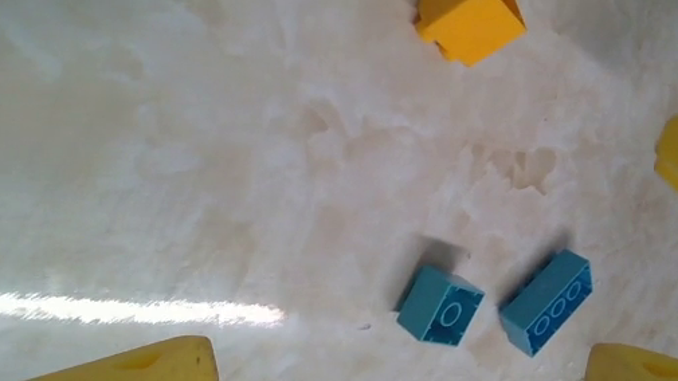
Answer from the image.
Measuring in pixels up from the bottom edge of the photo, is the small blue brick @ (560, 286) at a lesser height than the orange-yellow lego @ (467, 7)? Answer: yes
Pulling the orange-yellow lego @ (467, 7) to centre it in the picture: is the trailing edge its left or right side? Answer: right
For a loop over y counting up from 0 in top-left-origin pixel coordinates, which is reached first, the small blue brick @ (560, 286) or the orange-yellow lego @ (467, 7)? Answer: the orange-yellow lego
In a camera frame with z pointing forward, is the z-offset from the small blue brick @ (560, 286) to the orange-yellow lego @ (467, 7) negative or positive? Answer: negative
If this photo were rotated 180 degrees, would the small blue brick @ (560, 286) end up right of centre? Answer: no
